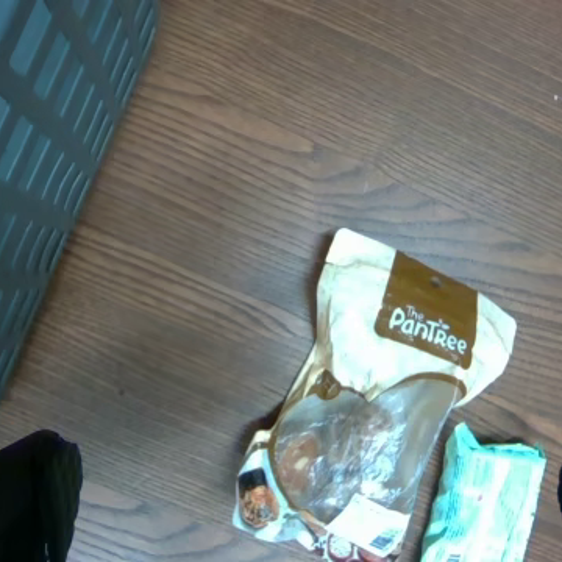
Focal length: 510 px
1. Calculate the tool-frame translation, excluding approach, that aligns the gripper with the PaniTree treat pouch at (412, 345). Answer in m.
The sideways and vertical offset from the gripper's axis to the PaniTree treat pouch at (412, 345) is 0.063 m right and 0.111 m down.
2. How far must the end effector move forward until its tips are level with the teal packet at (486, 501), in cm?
The axial distance from the jaws to the teal packet at (486, 501) is 18.1 cm.
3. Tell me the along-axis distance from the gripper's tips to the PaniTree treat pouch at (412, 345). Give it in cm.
Measured along the approach axis, the fingertips are short of the PaniTree treat pouch at (412, 345) by 20.9 cm.
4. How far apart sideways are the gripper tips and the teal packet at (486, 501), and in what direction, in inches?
The lateral shift required before the jaws line up with the teal packet at (486, 501) is 4.7 in right.
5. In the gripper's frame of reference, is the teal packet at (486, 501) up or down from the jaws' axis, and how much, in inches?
The up/down move of the end effector in its own frame that lines it up with the teal packet at (486, 501) is 8.8 in down.
